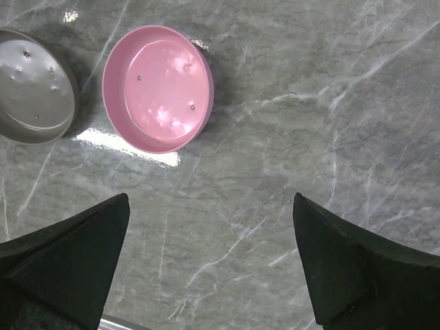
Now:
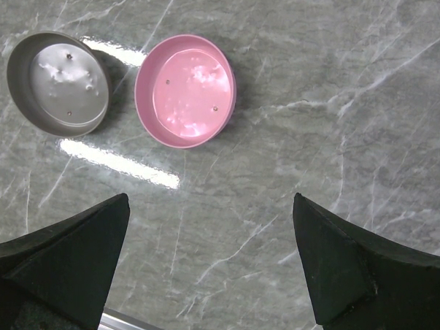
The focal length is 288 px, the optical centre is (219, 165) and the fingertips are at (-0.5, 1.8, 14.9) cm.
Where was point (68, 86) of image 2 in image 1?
[31, 87]
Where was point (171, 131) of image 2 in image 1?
[147, 133]
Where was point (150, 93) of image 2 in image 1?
[121, 91]
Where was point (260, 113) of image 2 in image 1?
[243, 109]
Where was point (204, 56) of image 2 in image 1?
[176, 48]
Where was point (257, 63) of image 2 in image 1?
[238, 52]
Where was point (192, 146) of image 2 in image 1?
[171, 148]
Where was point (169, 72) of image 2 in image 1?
[140, 67]
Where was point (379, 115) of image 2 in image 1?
[376, 107]
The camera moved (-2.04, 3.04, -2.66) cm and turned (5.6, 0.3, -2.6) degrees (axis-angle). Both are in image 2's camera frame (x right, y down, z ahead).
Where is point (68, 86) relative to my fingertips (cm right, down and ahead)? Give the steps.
Same point in image 1: (31, 87)
Lens distortion: small
Without the rotation = (31, 87) rotated by (-5.6, -0.3, 2.6) degrees = (36, 108)
Disparity in x = 36 - 68 = -32 px
Pixels from centre = 36 - 219 = -183 px
Depth = (focal length * move right - pixels from centre * move ahead) / disparity = (288 * (-2.04) - (-183) * (-2.66)) / (-32) = (-587.52 - 486.78) / (-32) = -1074.3 / (-32) = 33.6 cm
Right of the camera ≈ -17.8 cm
Down from the camera ≈ -9.3 cm
From the fingertips = (right, down, depth) - fingertips = (-17.8, -9.3, 33.6) - (-0.5, 1.8, 14.9) = (-17.3, -11.1, 18.7) cm
Would the fingertips close on that exact spot? no
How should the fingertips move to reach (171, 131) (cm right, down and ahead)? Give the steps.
Same point in image 1: (147, 133)
Lens distortion: small
Without the rotation = (147, 133) rotated by (-5.6, -0.3, 2.6) degrees = (147, 158)
Disparity in y = 158 - 131 = 27 px
Pixels from centre = 158 - 165 = -7 px
Depth = (focal length * move down - pixels from centre * move ahead) / disparity = (288 * 3.04 - (-7) * (-2.66)) / 27 = (875.52 - 18.62) / 27 = 856.9 / 27 = 31.7 cm
Right of the camera = (x - centre x) * depth / focal length = (171 - 219) * 31.7 / 288 = -5.3 cm
Down from the camera = (y - centre y) * depth / focal length = (131 - 165) * 31.7 / 288 = -3.7 cm
From the fingertips = (right, down, depth) - fingertips = (-5.3, -3.7, 31.7) - (-0.5, 1.8, 14.9) = (-4.8, -5.5, 16.8) cm
Would the fingertips close on that exact spot? no
